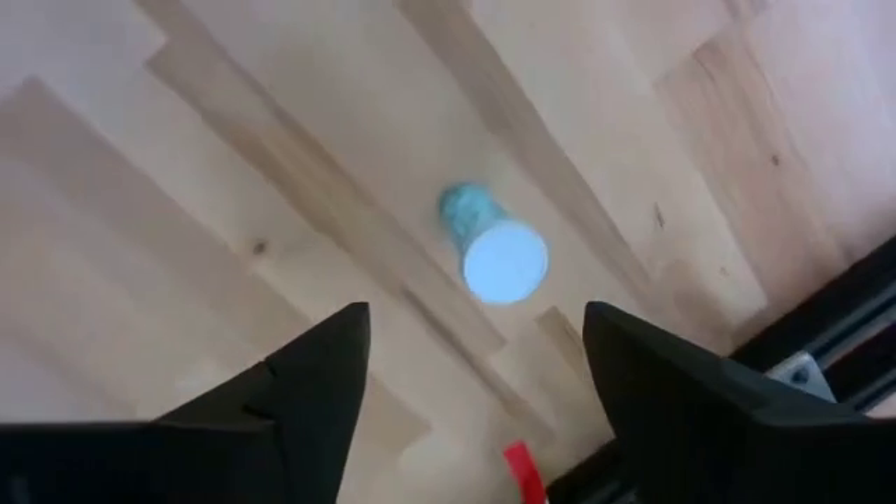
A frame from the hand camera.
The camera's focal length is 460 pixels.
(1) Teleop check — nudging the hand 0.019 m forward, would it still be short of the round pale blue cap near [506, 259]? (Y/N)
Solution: Y
